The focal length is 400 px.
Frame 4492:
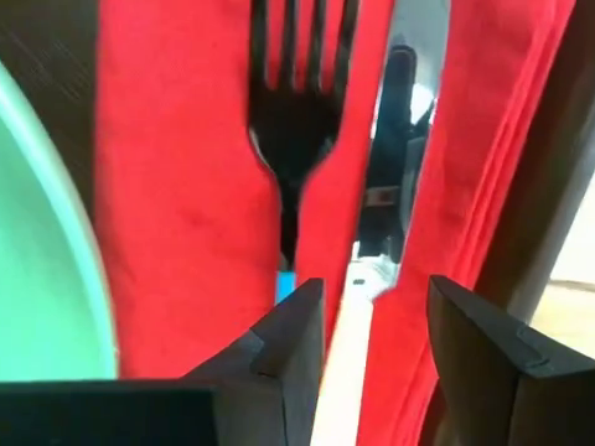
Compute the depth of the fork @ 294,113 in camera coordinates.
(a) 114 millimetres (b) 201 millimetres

a

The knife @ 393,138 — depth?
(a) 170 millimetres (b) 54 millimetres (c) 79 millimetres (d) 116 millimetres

d

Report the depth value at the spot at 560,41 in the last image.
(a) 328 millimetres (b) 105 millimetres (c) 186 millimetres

b

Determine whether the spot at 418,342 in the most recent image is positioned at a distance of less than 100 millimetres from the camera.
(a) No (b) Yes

a

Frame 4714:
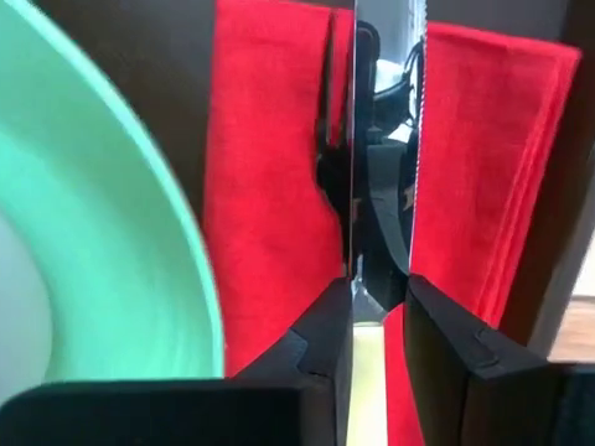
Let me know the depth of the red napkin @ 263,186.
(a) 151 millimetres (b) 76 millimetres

a

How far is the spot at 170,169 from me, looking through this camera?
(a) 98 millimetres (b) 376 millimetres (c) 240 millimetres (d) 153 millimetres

d

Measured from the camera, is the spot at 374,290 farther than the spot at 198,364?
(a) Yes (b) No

b

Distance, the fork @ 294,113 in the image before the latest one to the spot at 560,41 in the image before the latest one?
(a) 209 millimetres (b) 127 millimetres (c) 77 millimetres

c

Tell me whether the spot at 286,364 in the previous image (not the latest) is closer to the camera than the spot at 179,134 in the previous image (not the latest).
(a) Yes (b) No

a

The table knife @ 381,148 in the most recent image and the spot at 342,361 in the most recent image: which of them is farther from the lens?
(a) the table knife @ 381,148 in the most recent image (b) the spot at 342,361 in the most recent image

a

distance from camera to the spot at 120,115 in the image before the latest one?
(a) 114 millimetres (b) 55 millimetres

a

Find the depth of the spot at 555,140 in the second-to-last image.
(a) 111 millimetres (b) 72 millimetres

a

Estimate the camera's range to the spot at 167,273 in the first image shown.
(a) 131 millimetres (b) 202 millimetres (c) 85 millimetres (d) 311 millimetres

a

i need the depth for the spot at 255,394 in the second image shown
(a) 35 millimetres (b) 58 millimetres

a

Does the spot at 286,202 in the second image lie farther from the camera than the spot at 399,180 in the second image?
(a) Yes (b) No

a

